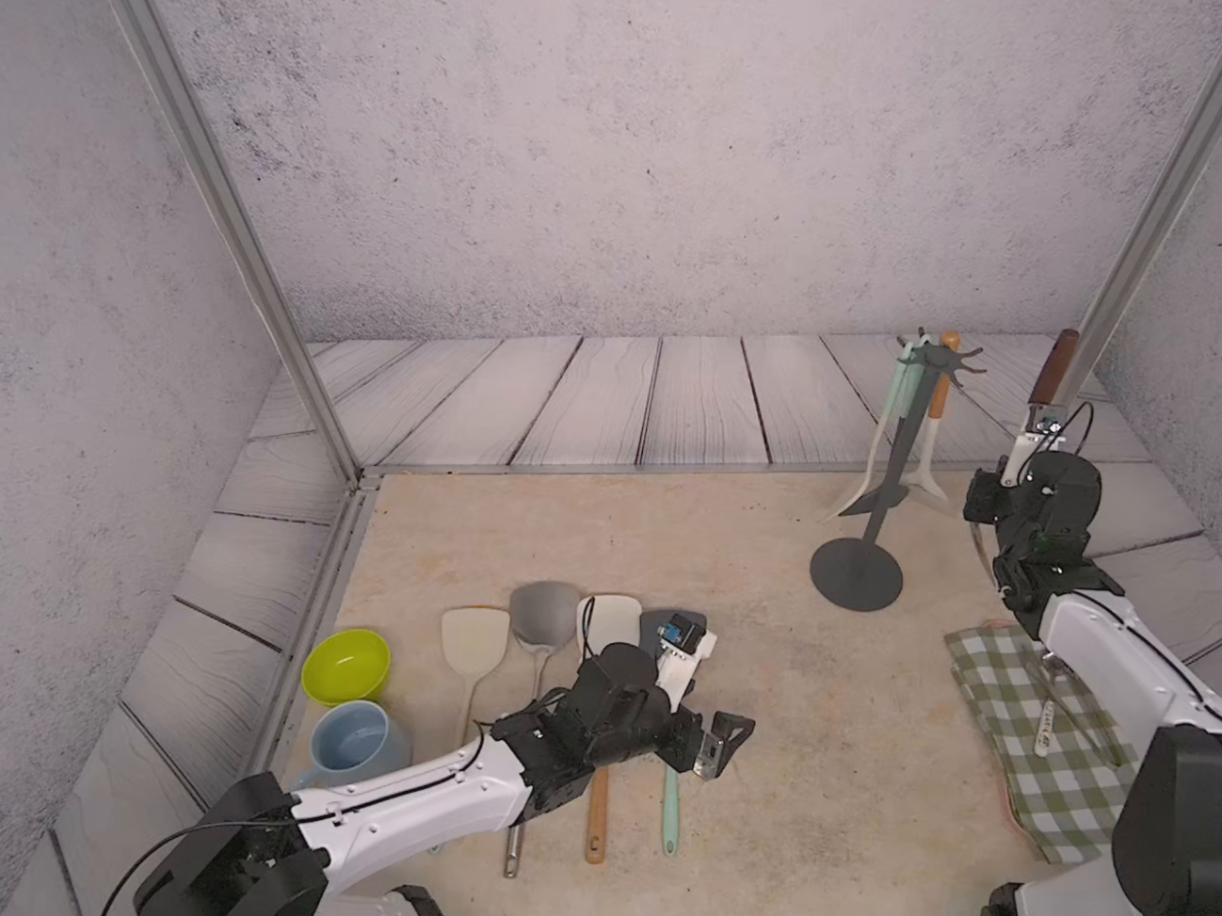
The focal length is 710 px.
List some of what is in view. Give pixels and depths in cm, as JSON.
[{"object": "lime green bowl", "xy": [346, 665], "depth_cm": 97.8}]
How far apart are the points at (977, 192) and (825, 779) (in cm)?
77.6
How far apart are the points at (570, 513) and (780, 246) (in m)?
0.52
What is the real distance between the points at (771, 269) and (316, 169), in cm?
60.6
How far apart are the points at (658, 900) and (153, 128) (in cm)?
103.5
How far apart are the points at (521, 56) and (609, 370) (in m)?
0.44
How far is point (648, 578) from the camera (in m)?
1.09
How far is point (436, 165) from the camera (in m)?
0.89
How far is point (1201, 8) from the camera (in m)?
0.77
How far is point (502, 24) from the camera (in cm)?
77.8
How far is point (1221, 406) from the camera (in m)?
0.84
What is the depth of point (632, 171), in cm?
90.0
